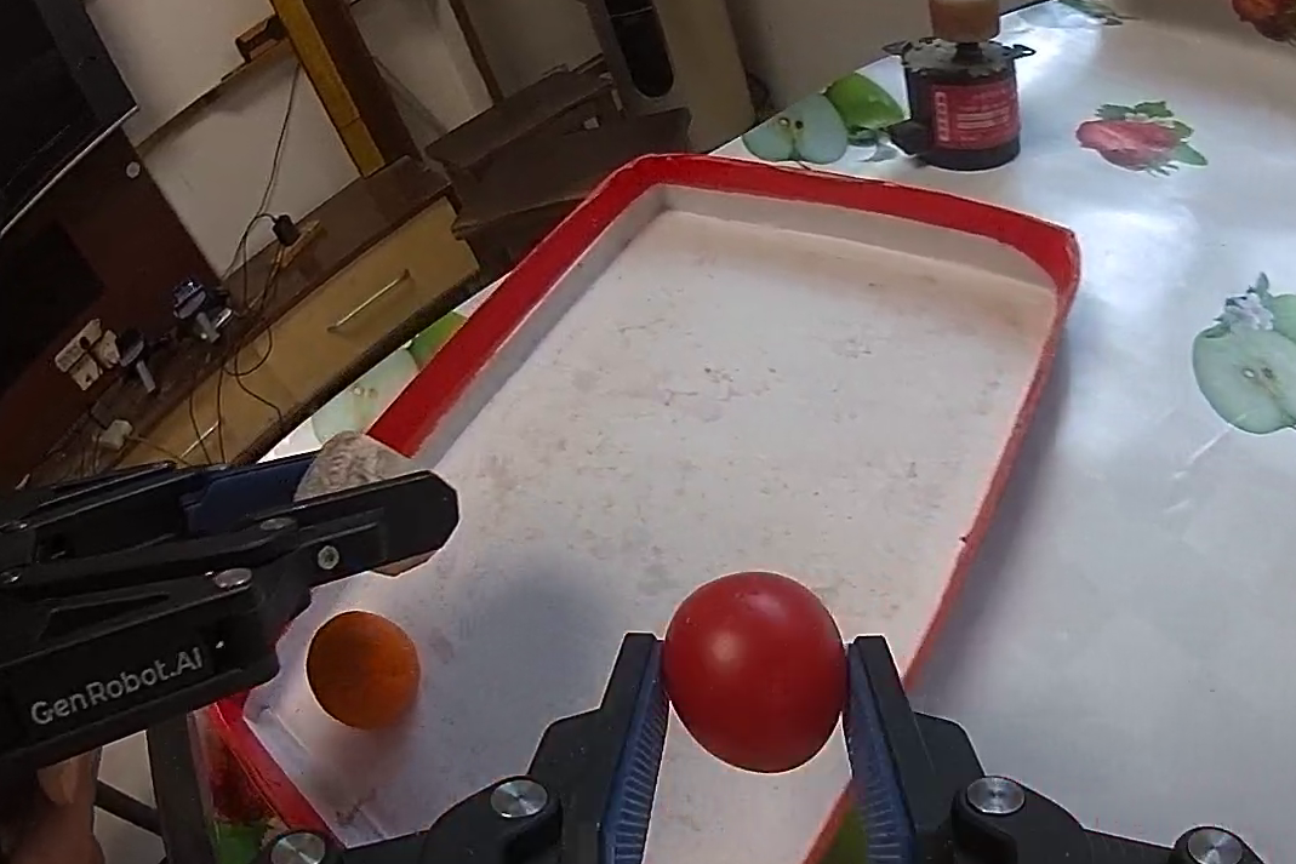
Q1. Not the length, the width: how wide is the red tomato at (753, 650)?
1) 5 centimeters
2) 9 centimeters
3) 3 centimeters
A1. 3

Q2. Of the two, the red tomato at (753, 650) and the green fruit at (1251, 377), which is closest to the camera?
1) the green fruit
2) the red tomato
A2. 2

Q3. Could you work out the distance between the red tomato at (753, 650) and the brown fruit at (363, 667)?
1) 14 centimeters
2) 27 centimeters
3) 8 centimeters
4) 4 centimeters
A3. 1

